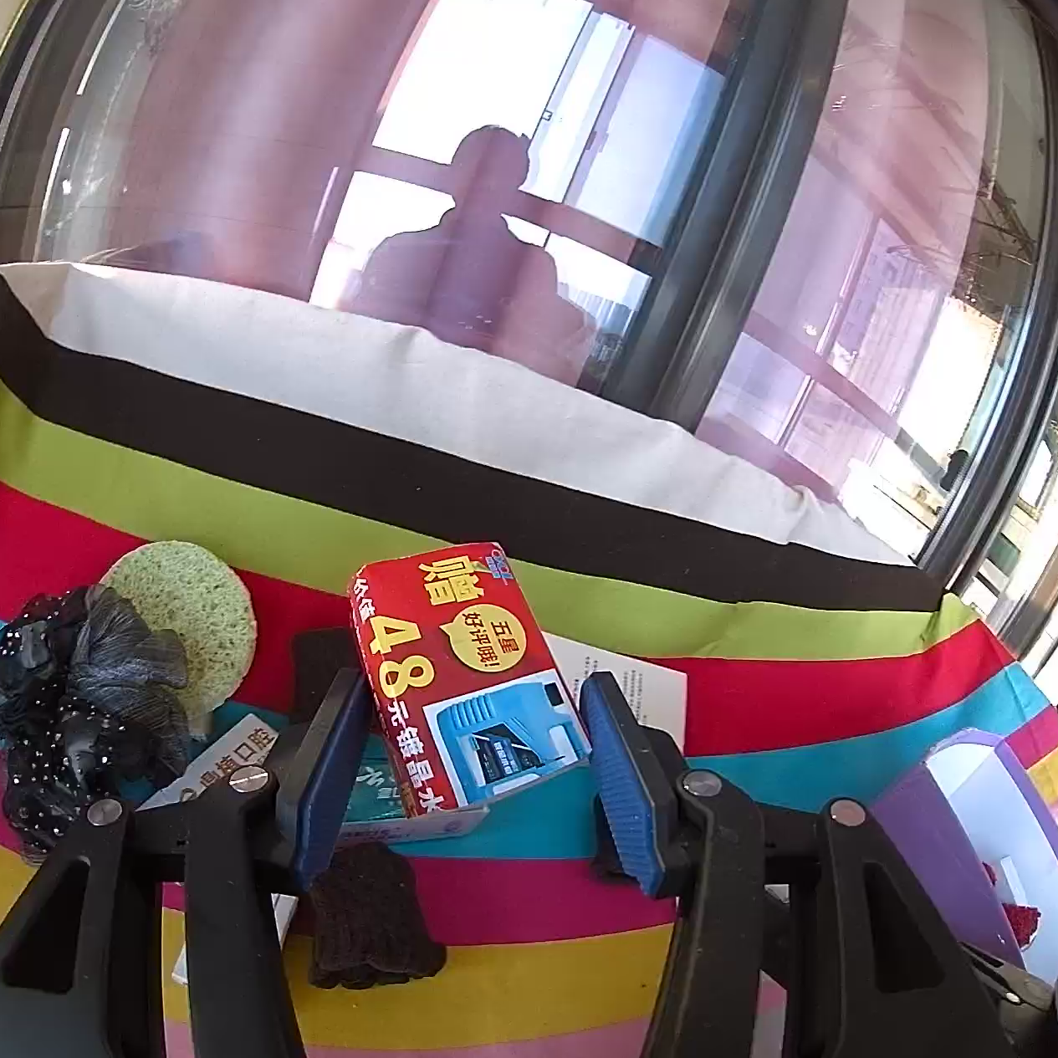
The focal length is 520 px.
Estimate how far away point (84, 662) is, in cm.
12.8
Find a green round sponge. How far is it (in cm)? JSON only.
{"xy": [194, 611], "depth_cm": 18.9}
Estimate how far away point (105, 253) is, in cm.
30.0
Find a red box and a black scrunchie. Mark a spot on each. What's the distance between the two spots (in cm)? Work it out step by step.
Red box: pixel (470, 670), depth ≈ 10.7 cm
Black scrunchie: pixel (81, 699), depth ≈ 12.3 cm
Difference across the image ≈ 12.5 cm
Depth difference = 12.3 − 10.7 = 1.6 cm
Straight-line distance = √(difference across the image² + depth difference²) = √(12.5² + 1.6²) = 12.6 cm
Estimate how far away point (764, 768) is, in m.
0.291
